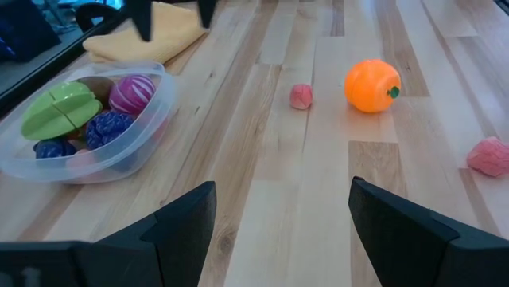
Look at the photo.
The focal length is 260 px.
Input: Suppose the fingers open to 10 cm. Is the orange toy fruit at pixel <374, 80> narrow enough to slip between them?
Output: yes
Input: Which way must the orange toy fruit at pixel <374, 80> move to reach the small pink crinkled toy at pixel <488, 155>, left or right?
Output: right
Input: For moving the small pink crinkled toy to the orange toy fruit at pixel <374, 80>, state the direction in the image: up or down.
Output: up
